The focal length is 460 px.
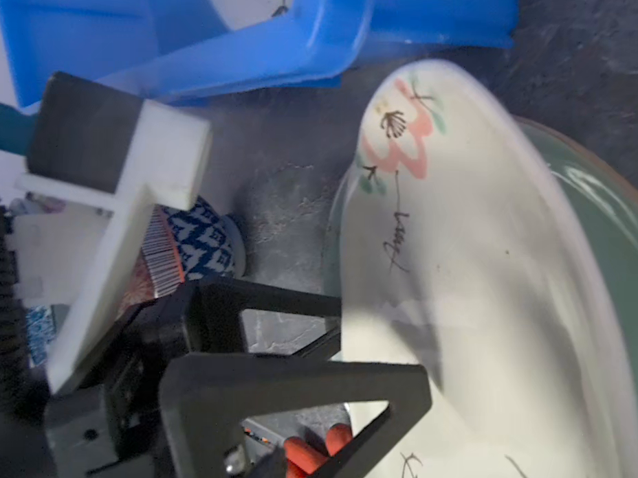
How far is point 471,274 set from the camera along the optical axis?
140 millimetres

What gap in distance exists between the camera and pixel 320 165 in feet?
0.916

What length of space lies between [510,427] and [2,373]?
0.149 metres

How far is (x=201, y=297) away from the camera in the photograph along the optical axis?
23.9 centimetres

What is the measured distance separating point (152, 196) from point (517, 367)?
126 mm

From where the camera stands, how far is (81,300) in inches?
6.57

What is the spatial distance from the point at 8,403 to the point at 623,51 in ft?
0.702

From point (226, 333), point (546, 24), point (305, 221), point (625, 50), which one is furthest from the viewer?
point (305, 221)

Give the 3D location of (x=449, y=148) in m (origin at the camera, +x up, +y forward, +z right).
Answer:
(0.026, 0.132, 0.039)

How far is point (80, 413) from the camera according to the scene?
0.145 metres

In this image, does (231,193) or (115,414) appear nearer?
(115,414)

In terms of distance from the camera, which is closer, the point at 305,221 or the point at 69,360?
the point at 69,360

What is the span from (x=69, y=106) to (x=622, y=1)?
0.571 feet

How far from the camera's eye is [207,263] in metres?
0.339

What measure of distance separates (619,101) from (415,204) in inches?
3.06

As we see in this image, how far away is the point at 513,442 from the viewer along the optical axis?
12.4 cm

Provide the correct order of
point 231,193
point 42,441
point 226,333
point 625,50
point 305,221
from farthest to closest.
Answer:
1. point 231,193
2. point 305,221
3. point 226,333
4. point 42,441
5. point 625,50

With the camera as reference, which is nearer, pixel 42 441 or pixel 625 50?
pixel 625 50

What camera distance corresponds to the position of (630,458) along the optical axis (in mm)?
60

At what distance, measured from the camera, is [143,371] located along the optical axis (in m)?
0.184

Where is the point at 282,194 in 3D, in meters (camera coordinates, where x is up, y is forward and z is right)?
(0.028, 0.321, -0.020)

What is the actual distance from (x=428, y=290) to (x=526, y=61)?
8.8cm

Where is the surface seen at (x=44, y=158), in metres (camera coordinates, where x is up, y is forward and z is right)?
(0.023, 0.166, -0.077)
